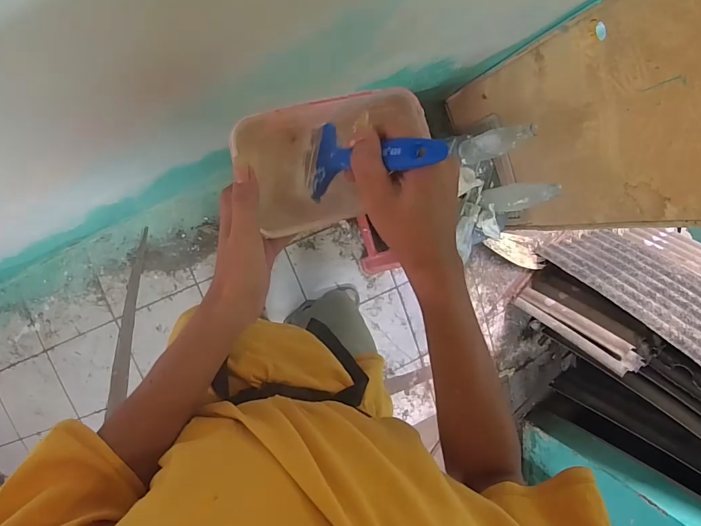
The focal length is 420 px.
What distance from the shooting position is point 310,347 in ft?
1.695

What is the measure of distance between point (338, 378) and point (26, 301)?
124.3cm

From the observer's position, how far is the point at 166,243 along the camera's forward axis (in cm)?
122.5

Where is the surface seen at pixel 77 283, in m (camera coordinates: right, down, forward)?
(-0.876, 0.061, 1.147)

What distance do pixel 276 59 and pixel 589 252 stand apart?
1422 mm

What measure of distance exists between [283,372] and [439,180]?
0.868 ft

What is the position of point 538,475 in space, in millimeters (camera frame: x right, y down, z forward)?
(878, 909, 1552)

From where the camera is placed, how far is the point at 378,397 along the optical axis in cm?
49.6

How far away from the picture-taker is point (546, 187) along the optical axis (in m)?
0.767

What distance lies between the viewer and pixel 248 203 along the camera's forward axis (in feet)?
1.066

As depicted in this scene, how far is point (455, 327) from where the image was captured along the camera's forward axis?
333mm

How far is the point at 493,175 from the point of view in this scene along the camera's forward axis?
103.3cm

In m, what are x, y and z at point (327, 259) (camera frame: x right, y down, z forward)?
(-0.074, -0.010, 1.365)

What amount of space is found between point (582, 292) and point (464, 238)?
0.719 meters

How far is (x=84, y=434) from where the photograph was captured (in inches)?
11.03

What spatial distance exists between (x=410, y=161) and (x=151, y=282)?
115.4cm

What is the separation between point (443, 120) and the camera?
1.472 metres
